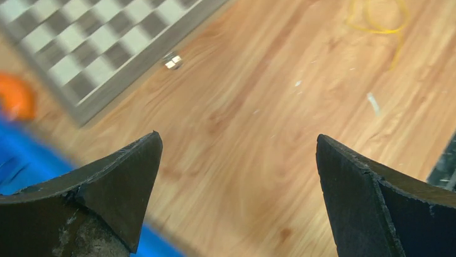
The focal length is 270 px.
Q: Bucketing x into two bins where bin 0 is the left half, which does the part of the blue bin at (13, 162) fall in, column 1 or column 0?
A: column 0
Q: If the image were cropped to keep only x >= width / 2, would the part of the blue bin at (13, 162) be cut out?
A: yes
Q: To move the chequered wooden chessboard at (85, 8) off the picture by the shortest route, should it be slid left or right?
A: left
